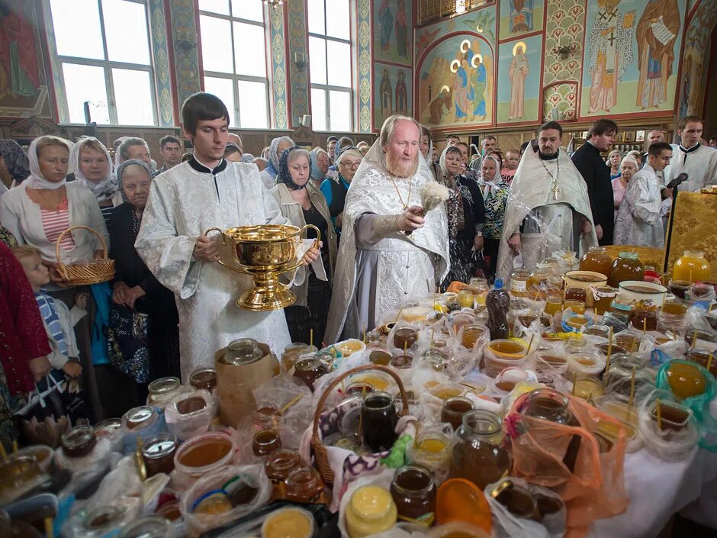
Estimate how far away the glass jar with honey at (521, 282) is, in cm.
245.5
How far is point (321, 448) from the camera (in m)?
1.135
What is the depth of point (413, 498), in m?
0.996
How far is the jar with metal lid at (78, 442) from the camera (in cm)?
114.9
